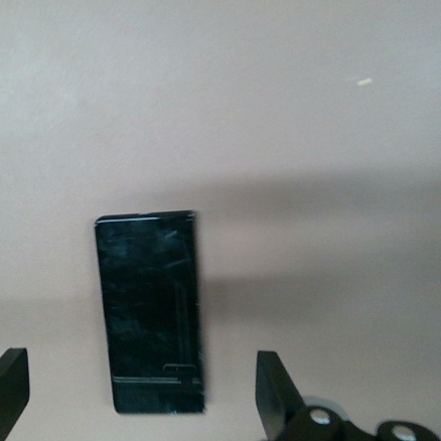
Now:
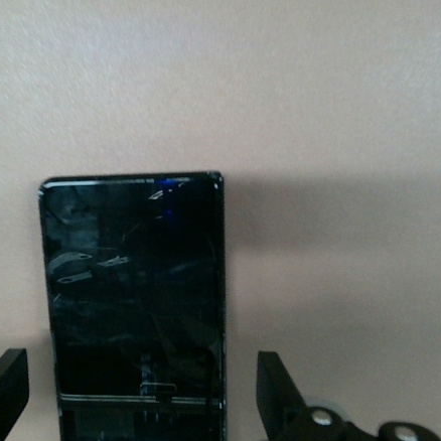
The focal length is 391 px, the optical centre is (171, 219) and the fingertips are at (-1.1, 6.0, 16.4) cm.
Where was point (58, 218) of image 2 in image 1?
[105, 240]
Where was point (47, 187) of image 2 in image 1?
[98, 223]
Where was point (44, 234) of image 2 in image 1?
[98, 247]
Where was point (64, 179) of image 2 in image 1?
[107, 218]
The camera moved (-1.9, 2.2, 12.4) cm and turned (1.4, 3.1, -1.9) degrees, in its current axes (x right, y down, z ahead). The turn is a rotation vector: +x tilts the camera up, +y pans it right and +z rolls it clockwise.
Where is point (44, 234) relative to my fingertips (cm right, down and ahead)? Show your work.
In image 1: (98, 247)
Lens distortion: small
With the camera's turn undone = (98, 247) rotated by (-1.4, -3.1, 1.9) degrees = (75, 254)
Disparity in x = 75 − 44 = 31 px
Pixels from centre = 75 − 171 = -96 px
Depth = (focal length × move right − pixels from centre × move ahead) ÷ disparity = (391 × (-1.9) − (-96) × 12.4) ÷ 31 = (-742.9 − (-1190.4)) ÷ 31 = 447.5 ÷ 31 = 14.4 cm
Right of the camera = (x − centre x) × depth ÷ focal length = (44 − 171) × 14.4 ÷ 391 = -4.7 cm
Down from the camera = (y − centre y) × depth ÷ focal length = (234 − 219) × 14.4 ÷ 391 = 0.6 cm
From the fingertips = (right, down, depth) − fingertips = (-4.7, 0.6, 14.4) − (-1.1, 6.0, 16.4) = (-3.6, -5.4, -2.0) cm
Would closing now pinch that exact spot? no
